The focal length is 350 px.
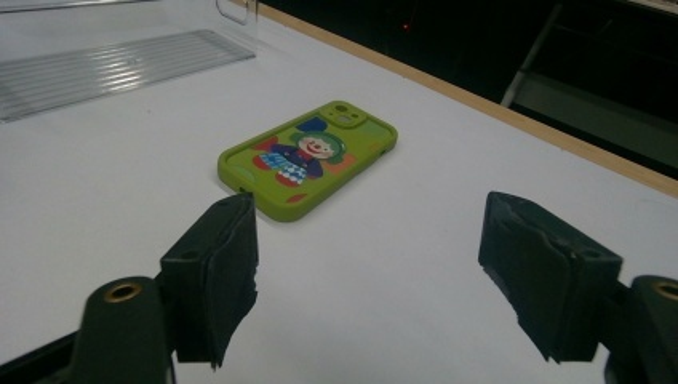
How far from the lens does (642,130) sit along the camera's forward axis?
134.8cm

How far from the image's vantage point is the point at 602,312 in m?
0.067

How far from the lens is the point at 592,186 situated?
1.058 ft

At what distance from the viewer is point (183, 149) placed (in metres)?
0.259

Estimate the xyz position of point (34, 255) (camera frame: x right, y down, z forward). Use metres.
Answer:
(-0.156, 0.032, 0.177)

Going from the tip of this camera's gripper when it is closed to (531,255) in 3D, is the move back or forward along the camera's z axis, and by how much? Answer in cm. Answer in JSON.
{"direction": "back", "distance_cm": 3.5}

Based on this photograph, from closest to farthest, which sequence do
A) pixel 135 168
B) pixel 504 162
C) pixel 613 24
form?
pixel 135 168, pixel 504 162, pixel 613 24

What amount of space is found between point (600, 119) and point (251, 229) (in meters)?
1.749

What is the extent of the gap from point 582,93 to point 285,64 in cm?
150.8

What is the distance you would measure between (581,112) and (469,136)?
1432 millimetres

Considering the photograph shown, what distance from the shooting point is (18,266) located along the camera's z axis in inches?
6.74

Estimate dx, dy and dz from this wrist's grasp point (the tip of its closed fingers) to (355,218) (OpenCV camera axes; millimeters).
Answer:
(4, 9, 125)

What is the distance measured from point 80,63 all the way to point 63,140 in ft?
0.411

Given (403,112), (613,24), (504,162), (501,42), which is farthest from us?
(501,42)

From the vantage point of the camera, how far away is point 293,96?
1.143 feet

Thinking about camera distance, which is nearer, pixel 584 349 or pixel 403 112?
pixel 584 349

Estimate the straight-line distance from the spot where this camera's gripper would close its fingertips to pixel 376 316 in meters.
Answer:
0.094

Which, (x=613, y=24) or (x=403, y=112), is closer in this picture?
(x=403, y=112)

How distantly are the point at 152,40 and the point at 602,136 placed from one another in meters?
1.686

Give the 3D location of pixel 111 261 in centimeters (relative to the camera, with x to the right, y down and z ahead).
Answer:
(-11.9, 3.6, 18.2)

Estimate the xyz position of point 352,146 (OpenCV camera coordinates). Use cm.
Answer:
(1.2, -3.8, 28.2)

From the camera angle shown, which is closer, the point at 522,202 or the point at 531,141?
the point at 522,202

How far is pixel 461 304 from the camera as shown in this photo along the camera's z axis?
0.201 meters

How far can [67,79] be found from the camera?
0.301 metres

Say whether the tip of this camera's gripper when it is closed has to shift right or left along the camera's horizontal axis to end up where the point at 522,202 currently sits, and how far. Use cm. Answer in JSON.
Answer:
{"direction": "right", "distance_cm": 3.9}

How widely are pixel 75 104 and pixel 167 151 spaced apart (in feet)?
0.316

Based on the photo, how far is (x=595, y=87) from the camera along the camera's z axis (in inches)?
55.73
